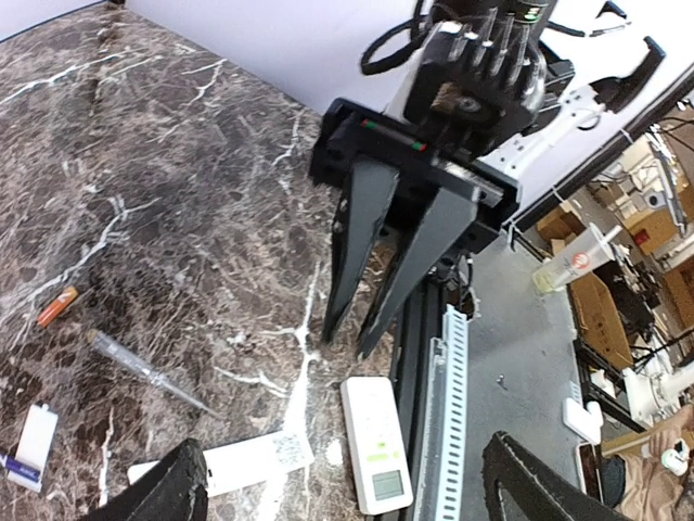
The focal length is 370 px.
### If this photo were flipped vertically, which side of the orange battery at pixel [68, 295] would the remote at pixel [376, 449] appear on, left or right?
Right

### Copying the photo's arrangement of the orange battery at pixel [68, 295] and the remote at pixel [376, 449] onto a shelf, which side would the remote at pixel [376, 449] occupy, left or right?
Right

